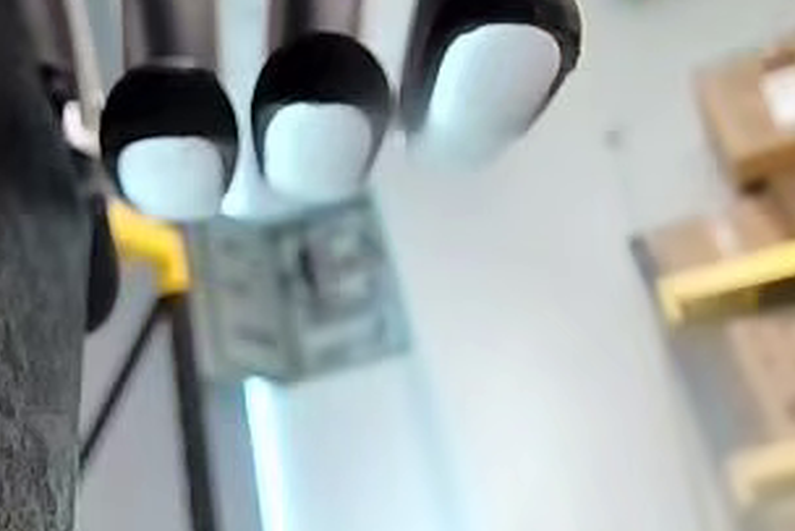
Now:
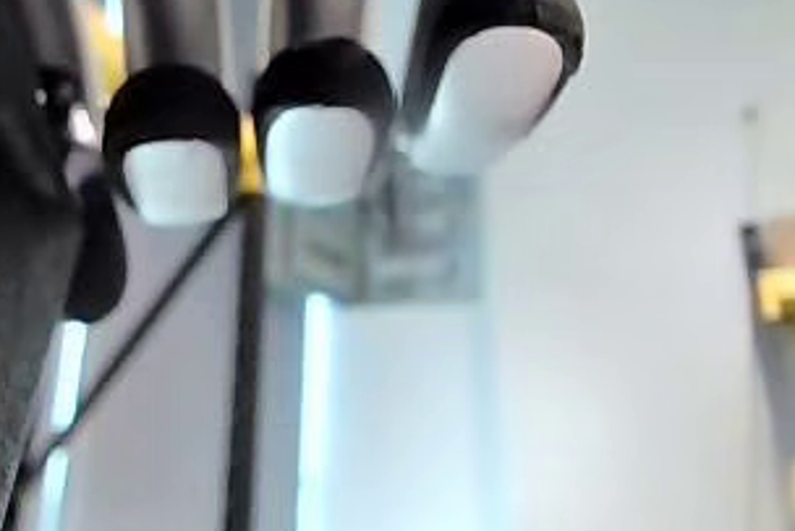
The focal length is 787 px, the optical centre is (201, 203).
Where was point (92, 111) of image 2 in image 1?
on the gripper
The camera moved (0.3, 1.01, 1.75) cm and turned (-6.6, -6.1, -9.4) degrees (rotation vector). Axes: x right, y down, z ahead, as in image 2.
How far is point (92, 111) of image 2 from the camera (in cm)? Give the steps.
Same point in image 1: it moves with the camera, so can't triangulate
Estimated depth: about 12.0 cm
